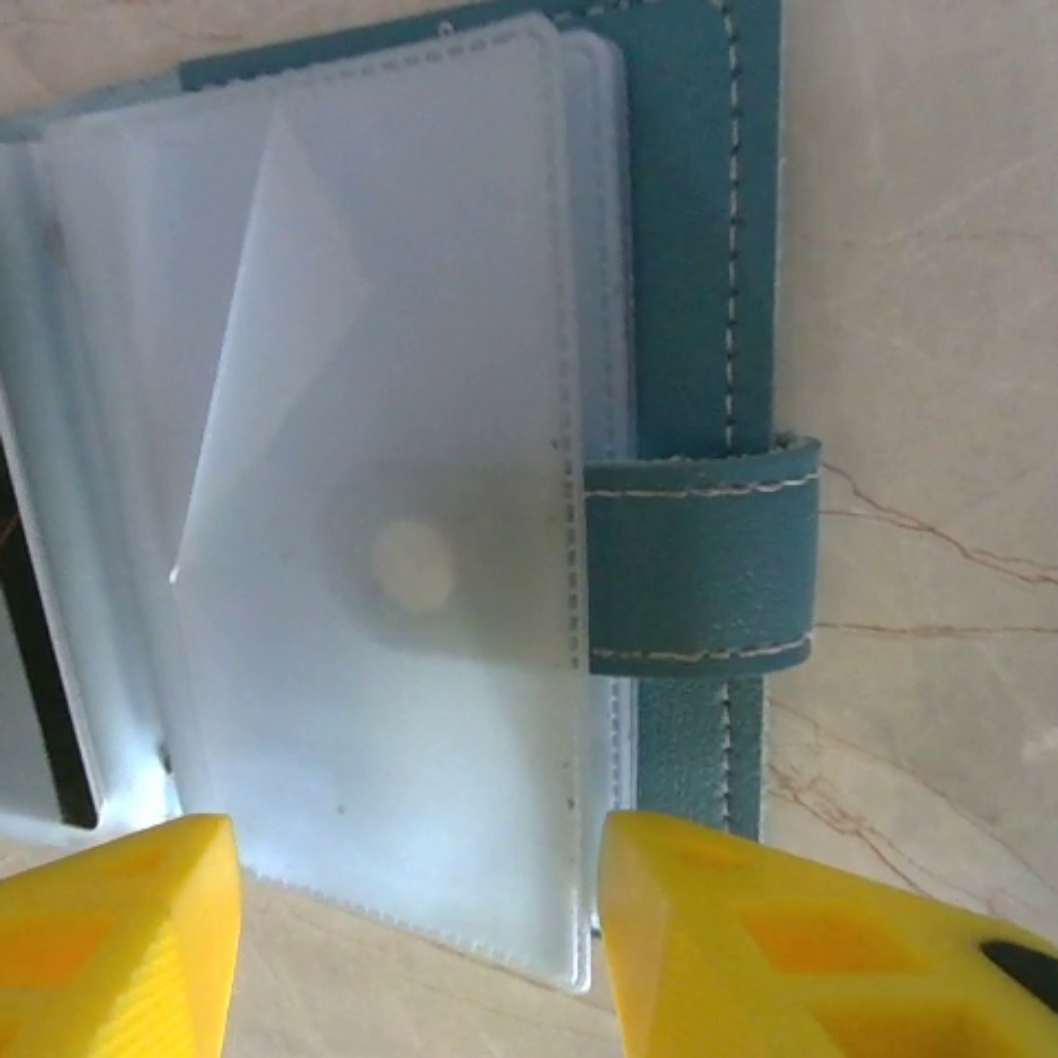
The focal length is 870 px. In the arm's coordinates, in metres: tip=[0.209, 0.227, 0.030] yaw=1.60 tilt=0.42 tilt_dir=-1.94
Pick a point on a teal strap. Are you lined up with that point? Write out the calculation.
Teal strap: at (699, 552)
Where the gripper would land: (442, 814)
Offset right in the picture: about 0.026 m
Offset up in the picture: about 0.034 m
Picture right, in the arm's axes = (cos(yaw), sin(yaw)) = (cos(1.60), sin(1.60)) = (-0.029, 1.000)
Picture up, in the arm's axes = (-sin(yaw), cos(yaw)) = (-1.000, -0.029)
Move = offset right * picture right + offset up * picture up = 0.026 * (-0.029, 1.000) + 0.034 * (-1.000, -0.029) = (-0.035, 0.025) m
Target = tip + move = (0.209, 0.227) + (-0.035, 0.025) = (0.174, 0.252) m
Distance to move = sqrt((-0.035)^2 + 0.025^2) = 0.043 m
Lined up (within 0.02 m)? 0.043 >= 0.02, so no
